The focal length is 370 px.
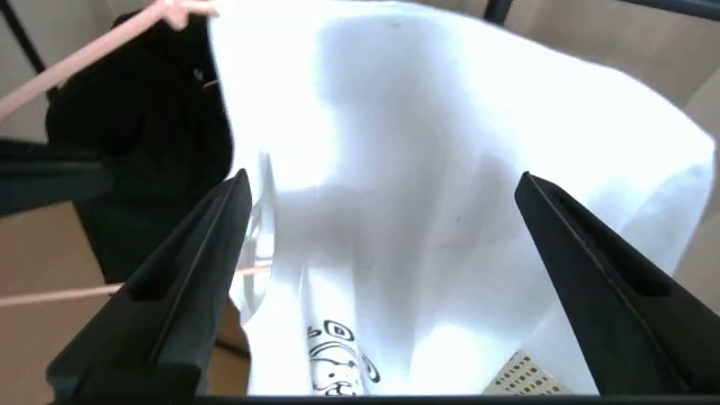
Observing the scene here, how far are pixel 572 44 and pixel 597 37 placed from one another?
0.108ft

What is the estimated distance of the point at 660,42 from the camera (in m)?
0.498

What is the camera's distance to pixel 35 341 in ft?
3.689

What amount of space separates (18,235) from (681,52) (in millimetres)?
1941

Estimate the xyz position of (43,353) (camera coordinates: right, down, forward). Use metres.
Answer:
(-0.968, 0.458, 1.096)

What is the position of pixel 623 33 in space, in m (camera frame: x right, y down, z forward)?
(0.373, -0.242, 0.504)

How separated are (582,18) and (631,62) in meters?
0.103

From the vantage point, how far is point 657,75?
53.1 cm

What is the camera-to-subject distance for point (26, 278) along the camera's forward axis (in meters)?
1.246

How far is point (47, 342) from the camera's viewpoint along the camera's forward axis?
1.128 meters

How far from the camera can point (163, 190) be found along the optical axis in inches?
19.78

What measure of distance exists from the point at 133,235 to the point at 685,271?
1073 millimetres

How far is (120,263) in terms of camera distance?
0.523 meters

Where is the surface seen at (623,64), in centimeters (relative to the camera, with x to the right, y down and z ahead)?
(39.5, -20.9, 53.3)

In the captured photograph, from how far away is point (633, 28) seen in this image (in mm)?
495

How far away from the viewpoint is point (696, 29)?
471mm

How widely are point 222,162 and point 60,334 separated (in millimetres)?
1058
